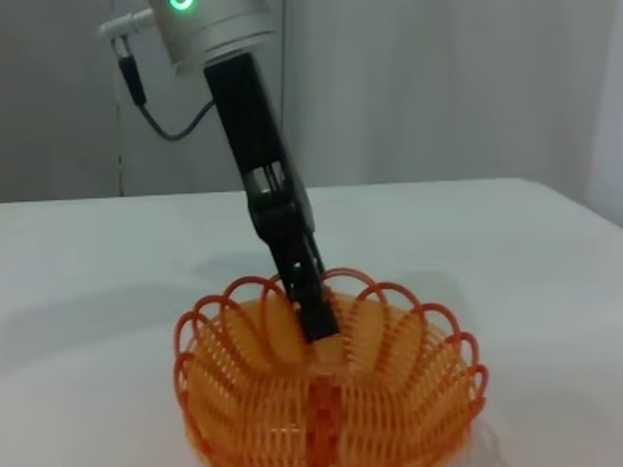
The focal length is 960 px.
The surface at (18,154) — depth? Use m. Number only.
1.893

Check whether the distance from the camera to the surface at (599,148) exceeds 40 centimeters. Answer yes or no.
Yes

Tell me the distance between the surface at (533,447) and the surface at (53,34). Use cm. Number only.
156.8

